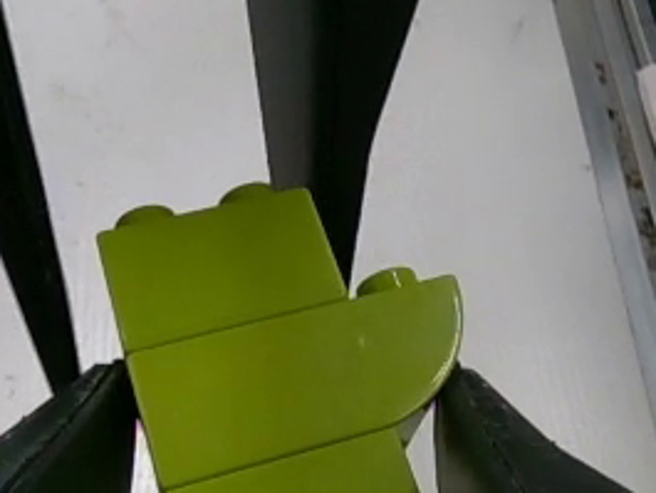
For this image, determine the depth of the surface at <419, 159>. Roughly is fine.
Somewhere near 0.46 m.
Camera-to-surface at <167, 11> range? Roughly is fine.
I'd estimate 0.51 m.
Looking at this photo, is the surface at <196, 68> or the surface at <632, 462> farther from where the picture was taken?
The surface at <196, 68> is the more distant one.
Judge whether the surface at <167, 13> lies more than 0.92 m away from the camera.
no
